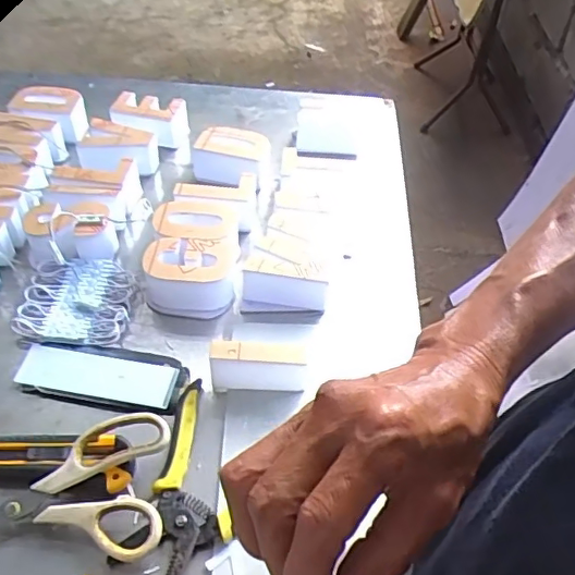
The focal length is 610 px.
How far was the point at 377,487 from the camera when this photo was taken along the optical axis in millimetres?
232

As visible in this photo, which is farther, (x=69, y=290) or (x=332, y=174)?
(x=332, y=174)

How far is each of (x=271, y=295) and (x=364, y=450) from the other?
36.4 cm

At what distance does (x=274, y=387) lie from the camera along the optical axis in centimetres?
52.8

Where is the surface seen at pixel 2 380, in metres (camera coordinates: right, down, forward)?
(-0.247, 0.081, 0.528)

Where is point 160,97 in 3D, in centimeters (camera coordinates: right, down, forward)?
(-17.8, -26.7, 85.2)

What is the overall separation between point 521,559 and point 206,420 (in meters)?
0.310

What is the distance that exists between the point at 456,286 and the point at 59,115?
3.970ft

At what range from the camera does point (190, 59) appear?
7.917ft

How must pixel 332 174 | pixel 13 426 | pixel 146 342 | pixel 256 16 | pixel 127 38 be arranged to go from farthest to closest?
pixel 256 16 > pixel 127 38 > pixel 332 174 > pixel 146 342 > pixel 13 426

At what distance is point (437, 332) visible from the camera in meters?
0.322

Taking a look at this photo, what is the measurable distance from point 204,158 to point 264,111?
17.7cm

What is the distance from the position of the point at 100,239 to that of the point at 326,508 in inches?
17.65

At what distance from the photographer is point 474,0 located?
1937mm

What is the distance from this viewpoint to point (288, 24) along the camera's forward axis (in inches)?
106.34

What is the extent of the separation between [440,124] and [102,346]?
197.6cm

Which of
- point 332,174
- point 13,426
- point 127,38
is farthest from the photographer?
point 127,38

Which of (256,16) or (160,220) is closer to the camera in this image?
(160,220)

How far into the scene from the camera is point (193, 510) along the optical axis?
0.452 metres

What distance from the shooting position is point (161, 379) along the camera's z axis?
1.733ft

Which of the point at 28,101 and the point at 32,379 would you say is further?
the point at 28,101

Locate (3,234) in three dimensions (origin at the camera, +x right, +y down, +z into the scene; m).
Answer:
(-0.279, -0.052, 0.597)

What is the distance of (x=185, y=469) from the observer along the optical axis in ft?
1.558
